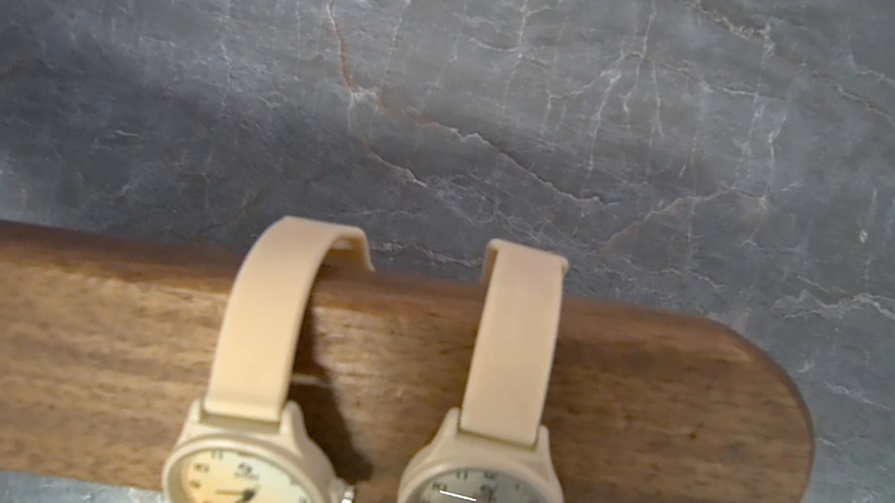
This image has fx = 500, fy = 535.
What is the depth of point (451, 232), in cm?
18.3
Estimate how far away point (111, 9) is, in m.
0.185
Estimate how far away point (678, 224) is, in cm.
18.3
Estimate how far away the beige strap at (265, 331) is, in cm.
9.0
